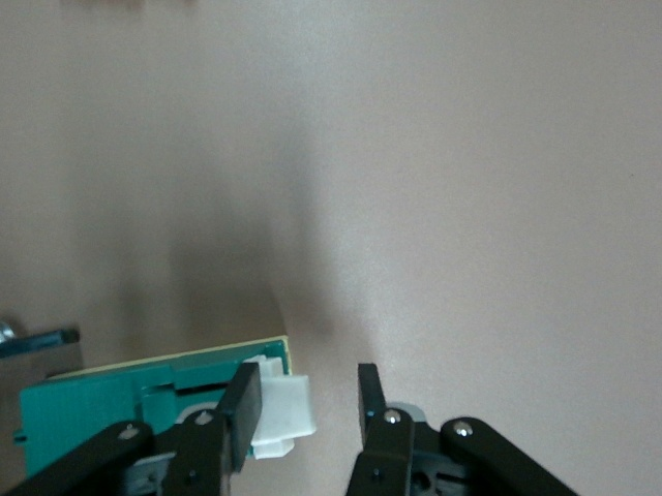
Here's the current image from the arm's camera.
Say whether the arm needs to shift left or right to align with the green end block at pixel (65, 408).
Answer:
left
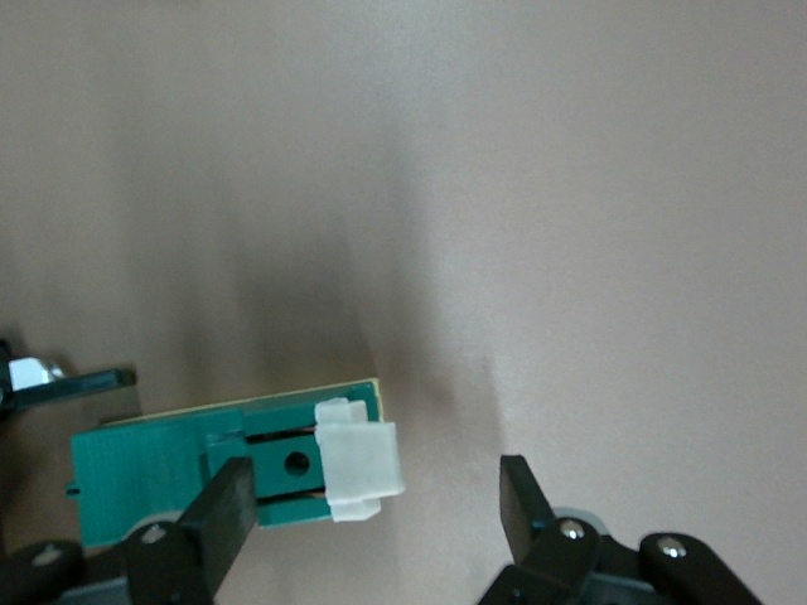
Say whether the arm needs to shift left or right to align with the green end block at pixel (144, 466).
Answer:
left
